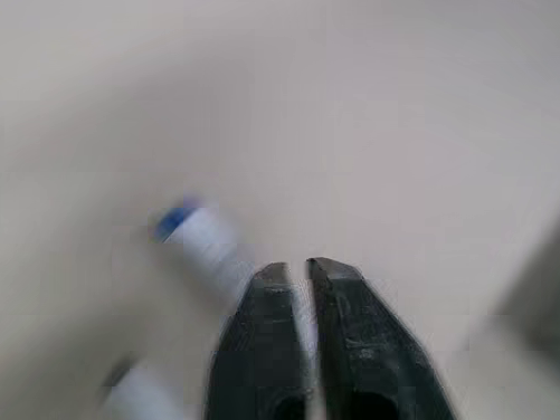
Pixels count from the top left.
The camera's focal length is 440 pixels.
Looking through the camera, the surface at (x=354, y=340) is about 3 inches away.
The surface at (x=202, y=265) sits 5 inches from the camera.
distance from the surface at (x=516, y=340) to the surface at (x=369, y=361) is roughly 4 inches
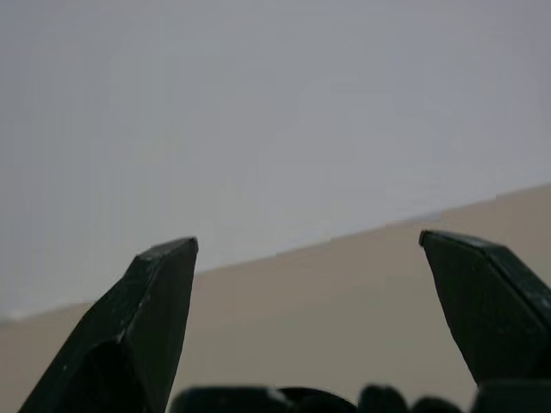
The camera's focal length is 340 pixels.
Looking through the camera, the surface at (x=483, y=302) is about 3 inches away.
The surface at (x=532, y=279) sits 3 inches from the camera.
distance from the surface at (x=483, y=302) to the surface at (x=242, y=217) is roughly 21 inches
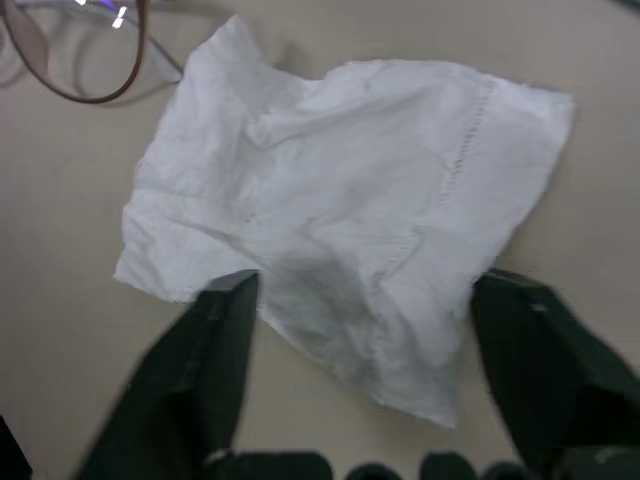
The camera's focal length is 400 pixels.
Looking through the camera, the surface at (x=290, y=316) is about 5 inches away.
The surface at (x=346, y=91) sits 5 inches from the camera.
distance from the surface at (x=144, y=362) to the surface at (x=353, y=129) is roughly 3 inches
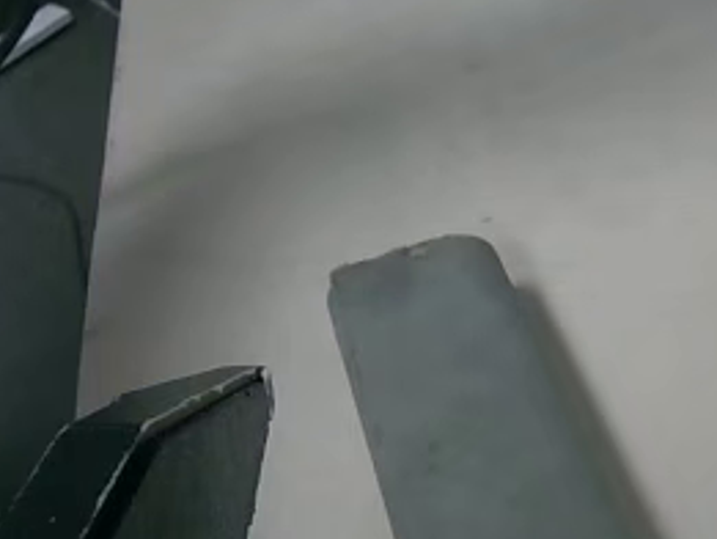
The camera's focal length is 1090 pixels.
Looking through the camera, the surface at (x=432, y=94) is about 16 inches away.
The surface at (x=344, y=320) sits 12 inches from the camera.
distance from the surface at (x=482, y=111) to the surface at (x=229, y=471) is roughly 12 inches
